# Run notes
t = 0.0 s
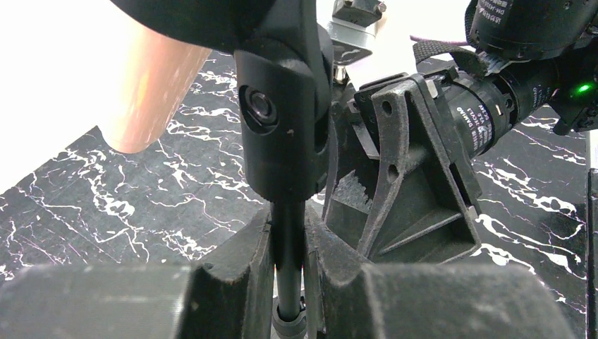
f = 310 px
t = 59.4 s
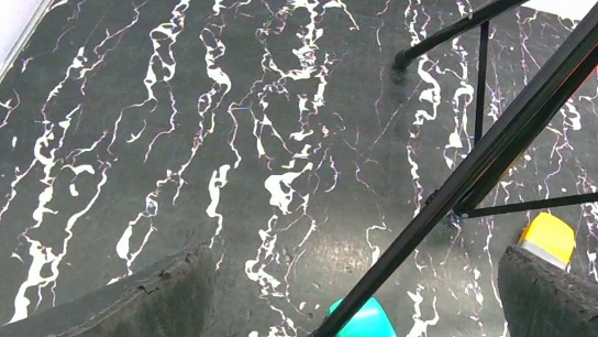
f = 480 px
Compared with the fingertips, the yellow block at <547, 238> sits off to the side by 6.6 in to the right.
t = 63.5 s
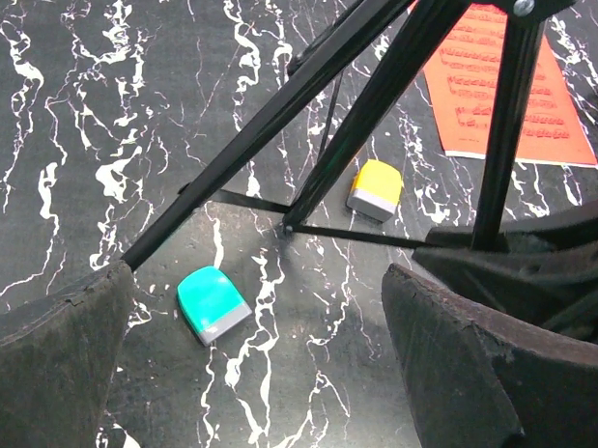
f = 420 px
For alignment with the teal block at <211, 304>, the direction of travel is left.
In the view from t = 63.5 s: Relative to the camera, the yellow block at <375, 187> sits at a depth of 15.5 in.
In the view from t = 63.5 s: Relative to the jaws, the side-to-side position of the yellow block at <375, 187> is 4.3 in to the right.
